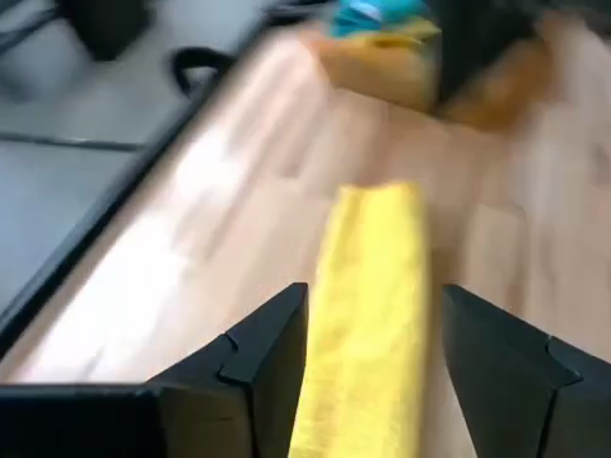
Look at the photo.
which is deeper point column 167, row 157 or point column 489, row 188 point column 167, row 157
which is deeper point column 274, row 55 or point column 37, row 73 point column 37, row 73
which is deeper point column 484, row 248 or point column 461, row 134 point column 461, row 134
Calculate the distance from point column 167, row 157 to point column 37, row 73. ~3641 millimeters
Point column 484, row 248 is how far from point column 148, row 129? ~2424 millimeters
